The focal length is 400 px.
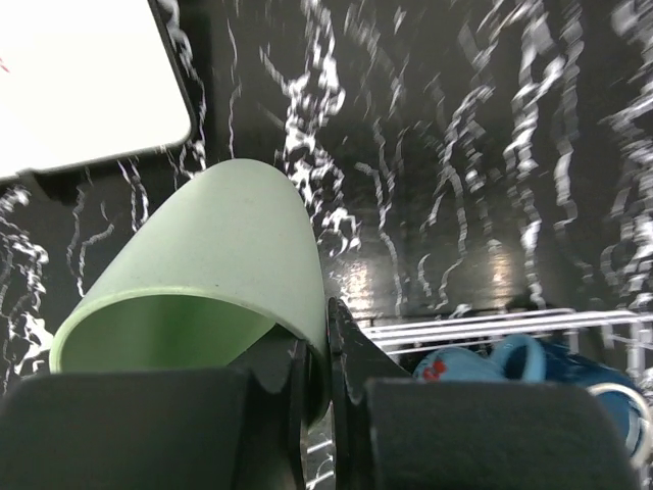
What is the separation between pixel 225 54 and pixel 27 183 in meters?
0.20

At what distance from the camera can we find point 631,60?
0.39m

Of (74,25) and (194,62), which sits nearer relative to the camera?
(74,25)

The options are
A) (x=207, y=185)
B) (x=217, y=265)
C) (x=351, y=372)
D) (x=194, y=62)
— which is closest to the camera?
(x=351, y=372)

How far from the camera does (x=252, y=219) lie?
0.407 feet

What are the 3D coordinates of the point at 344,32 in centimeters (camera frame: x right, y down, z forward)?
(1.5, -20.3, 37.1)

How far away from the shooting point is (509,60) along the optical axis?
1.250ft

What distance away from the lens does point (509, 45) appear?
1.247ft

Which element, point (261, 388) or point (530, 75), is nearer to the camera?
point (261, 388)

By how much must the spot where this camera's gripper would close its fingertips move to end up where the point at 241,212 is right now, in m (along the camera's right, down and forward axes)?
(-0.025, -0.031, -0.024)

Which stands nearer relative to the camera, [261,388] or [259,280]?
[261,388]

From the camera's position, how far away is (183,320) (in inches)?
6.07

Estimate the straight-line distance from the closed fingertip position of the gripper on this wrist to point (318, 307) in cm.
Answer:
3.4

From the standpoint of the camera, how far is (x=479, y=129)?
38.3 cm

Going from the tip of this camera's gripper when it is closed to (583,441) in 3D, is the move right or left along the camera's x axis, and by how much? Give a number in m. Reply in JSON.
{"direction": "right", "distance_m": 0.022}

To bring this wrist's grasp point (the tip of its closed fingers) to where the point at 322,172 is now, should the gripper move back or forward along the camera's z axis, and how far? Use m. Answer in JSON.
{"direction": "forward", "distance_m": 0.228}

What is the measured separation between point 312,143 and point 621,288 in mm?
343

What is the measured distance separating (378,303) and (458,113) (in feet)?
0.65

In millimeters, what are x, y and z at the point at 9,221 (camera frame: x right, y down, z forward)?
(-294, -26, 364)

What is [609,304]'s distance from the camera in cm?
40.0

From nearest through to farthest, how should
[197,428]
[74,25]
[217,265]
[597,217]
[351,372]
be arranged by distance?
[197,428] < [351,372] < [217,265] < [74,25] < [597,217]

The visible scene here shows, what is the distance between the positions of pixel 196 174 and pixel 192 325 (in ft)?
0.80

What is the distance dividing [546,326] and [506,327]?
4.0 centimetres

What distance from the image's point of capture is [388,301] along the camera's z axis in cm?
38.7

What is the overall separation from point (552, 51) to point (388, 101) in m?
0.17

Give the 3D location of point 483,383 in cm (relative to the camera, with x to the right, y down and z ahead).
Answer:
(1.3, 1.1, 3.4)

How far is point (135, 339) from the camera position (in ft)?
0.42
